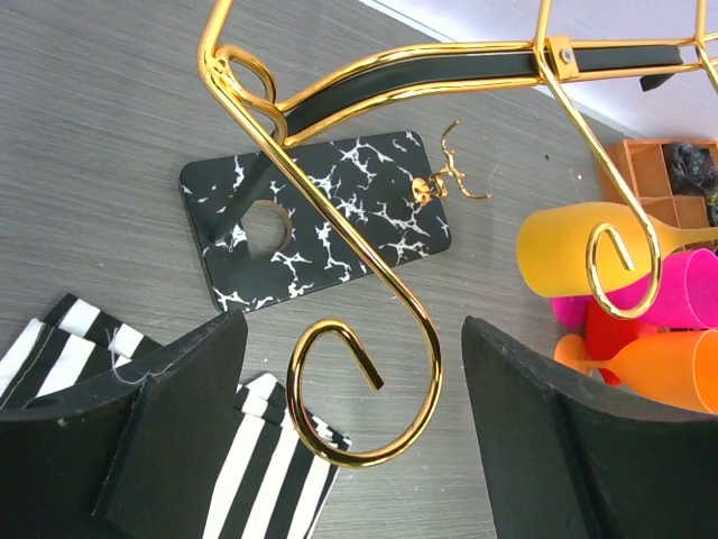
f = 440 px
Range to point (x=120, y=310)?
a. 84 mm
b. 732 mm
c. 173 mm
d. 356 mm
d
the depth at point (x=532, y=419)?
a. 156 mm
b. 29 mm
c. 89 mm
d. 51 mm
c
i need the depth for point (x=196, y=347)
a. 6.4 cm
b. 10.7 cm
b
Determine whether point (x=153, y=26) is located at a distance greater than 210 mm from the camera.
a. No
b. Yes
b
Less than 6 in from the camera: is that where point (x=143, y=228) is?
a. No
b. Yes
a
